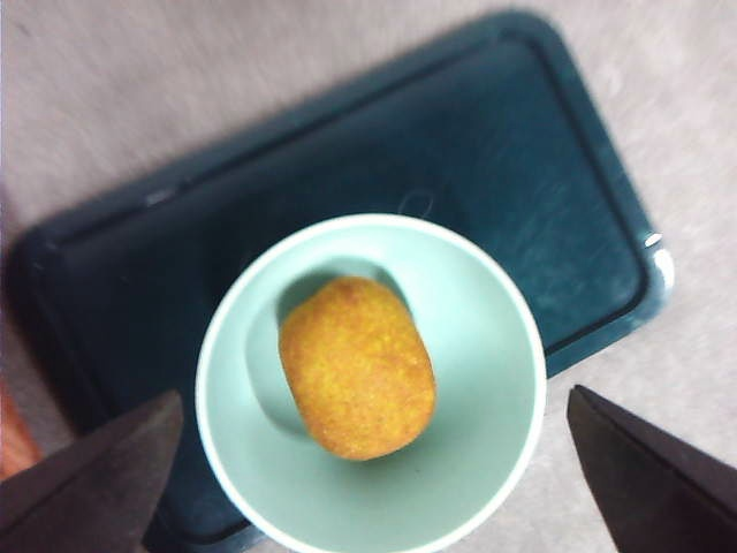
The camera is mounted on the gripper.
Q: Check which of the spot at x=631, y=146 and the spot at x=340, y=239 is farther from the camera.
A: the spot at x=631, y=146
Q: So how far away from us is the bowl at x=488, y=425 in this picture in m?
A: about 0.209 meters
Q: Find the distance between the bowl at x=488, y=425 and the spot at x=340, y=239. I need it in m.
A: about 0.095 meters
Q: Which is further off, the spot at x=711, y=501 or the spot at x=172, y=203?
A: the spot at x=172, y=203
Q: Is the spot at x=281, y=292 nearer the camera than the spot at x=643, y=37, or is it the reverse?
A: the spot at x=281, y=292
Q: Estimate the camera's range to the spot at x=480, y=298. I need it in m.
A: about 0.207 meters
